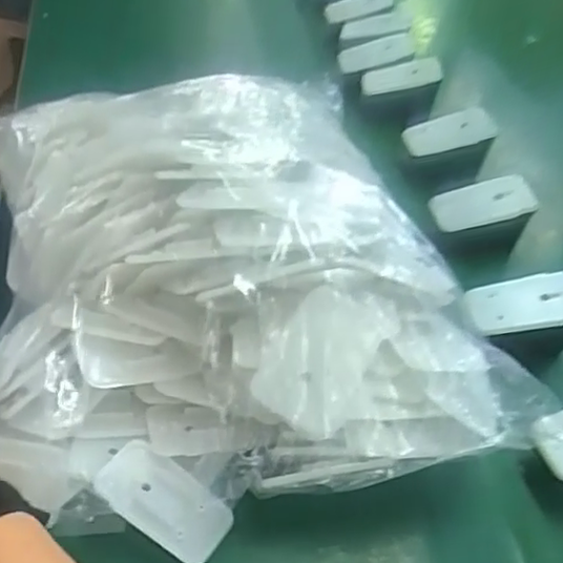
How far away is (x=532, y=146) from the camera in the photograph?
4.197 feet

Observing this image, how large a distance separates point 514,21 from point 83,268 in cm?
108.1

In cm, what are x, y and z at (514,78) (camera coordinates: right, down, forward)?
(39.2, -34.0, 132.1)

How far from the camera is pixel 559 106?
49.61 inches

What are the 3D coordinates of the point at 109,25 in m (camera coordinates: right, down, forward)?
(-0.319, -0.461, 1.320)

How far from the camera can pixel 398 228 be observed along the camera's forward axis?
1.281ft

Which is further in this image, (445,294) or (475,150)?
(475,150)

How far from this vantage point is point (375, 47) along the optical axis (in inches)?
27.30

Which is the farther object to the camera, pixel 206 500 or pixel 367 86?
pixel 367 86

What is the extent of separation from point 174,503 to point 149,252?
13.2 centimetres

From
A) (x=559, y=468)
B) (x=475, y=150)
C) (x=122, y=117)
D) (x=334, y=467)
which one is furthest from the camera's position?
(x=475, y=150)

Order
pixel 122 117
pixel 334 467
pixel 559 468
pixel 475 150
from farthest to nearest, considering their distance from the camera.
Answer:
1. pixel 475 150
2. pixel 122 117
3. pixel 559 468
4. pixel 334 467

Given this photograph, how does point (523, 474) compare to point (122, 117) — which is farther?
point (122, 117)

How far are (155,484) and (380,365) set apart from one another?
0.130 meters

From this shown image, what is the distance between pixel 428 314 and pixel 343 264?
0.058 metres

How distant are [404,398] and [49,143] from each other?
0.269 metres

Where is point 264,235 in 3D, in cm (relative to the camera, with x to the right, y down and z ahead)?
(-1.0, -2.2, 35.8)

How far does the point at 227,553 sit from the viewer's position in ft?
1.094

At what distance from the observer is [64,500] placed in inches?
12.78

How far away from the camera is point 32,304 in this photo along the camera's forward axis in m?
0.396

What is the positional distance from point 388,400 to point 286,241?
0.094 meters

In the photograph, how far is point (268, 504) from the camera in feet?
1.167

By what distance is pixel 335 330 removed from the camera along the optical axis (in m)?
0.348
